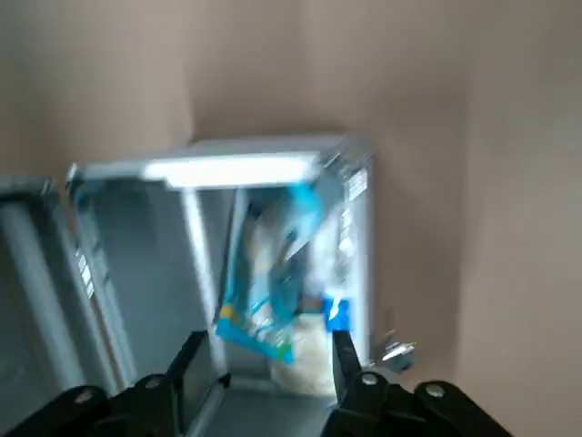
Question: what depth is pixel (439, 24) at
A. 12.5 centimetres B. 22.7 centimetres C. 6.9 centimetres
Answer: B

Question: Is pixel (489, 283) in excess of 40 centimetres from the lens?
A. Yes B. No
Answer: B

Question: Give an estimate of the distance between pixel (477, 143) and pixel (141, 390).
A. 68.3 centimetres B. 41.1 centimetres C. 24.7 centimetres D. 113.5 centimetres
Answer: C

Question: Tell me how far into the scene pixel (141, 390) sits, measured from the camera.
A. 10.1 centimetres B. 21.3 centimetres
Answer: A

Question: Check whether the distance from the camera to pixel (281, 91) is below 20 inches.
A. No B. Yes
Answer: B

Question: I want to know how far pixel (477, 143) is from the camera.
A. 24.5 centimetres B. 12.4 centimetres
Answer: A

